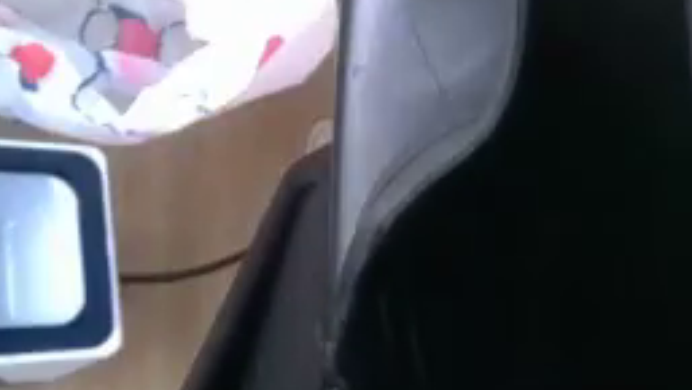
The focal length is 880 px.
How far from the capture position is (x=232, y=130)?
0.540 meters

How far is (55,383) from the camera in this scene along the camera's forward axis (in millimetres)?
414

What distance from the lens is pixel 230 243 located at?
51.2cm

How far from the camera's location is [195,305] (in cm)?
48.2

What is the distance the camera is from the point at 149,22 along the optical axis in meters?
0.504

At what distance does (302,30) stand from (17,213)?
0.159 meters

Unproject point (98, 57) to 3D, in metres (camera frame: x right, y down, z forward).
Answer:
(-0.128, -0.071, 0.471)

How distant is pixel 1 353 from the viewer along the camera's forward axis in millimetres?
329

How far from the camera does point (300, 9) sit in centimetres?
42.5

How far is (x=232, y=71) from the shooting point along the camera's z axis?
1.350 feet

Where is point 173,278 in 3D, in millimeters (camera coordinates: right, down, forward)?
(-91, 44, 474)

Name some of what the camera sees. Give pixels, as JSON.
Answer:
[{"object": "packet", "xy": [416, 76]}]
